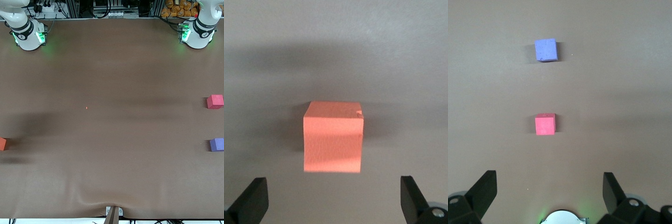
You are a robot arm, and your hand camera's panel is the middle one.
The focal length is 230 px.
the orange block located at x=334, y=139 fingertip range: 2.6 inches.
